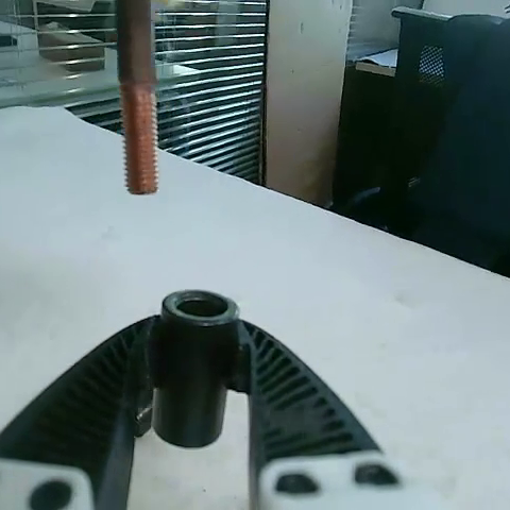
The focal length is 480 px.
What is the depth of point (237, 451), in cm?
25.4
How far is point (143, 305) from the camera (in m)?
0.341
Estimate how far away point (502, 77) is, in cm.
48.4
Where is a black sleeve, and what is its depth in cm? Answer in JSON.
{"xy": [192, 400], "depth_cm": 12.5}
